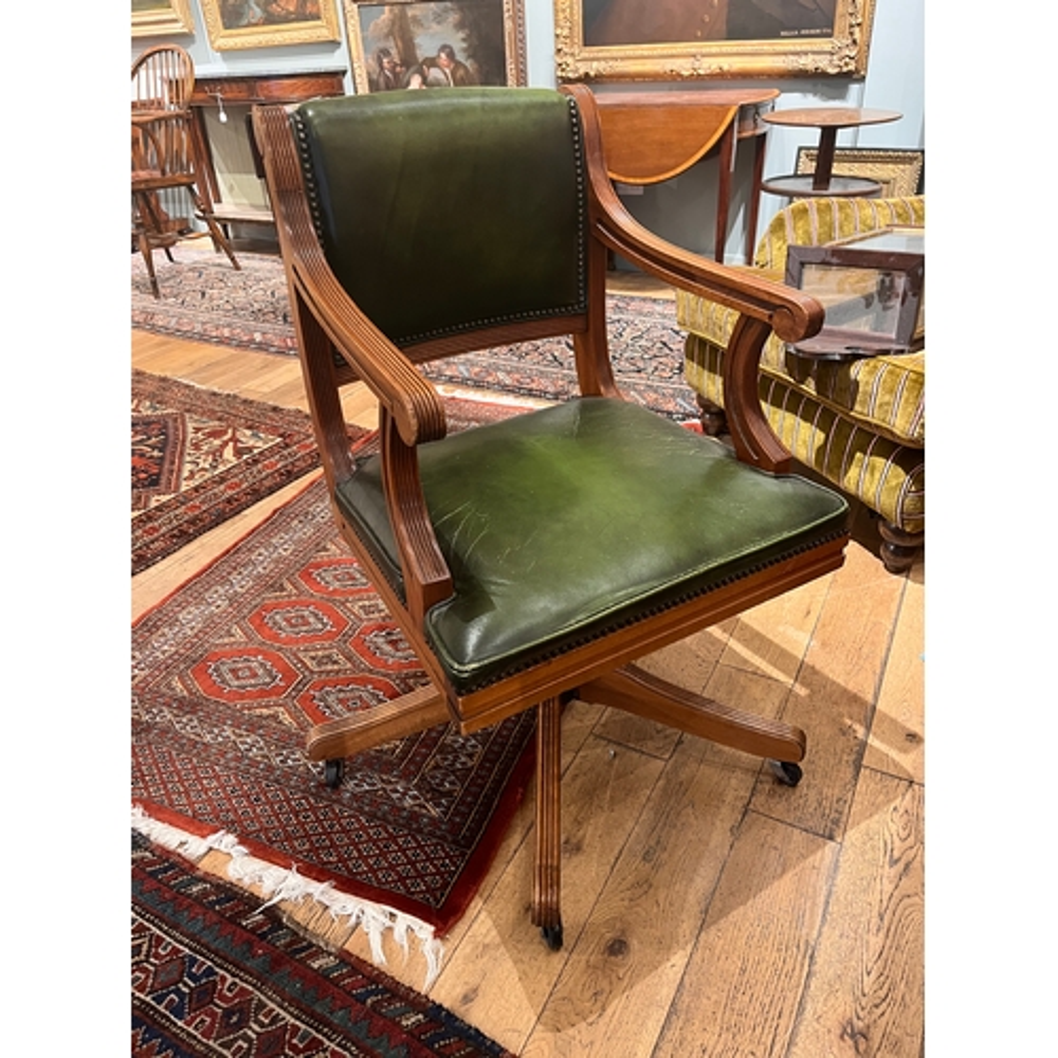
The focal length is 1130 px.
<question>How far from the camera would you say the green leather seat cushion seen at (x=582, y=530) is, in m? Use a full sentence.</question>
<answer>The green leather seat cushion seen at (x=582, y=530) sits 1.2 meters from the camera.</answer>
<question>Could a parallel gripper set to 0.3 meters close around the green leather desk chair seen at (x=527, y=487)?</question>
<answer>No.</answer>
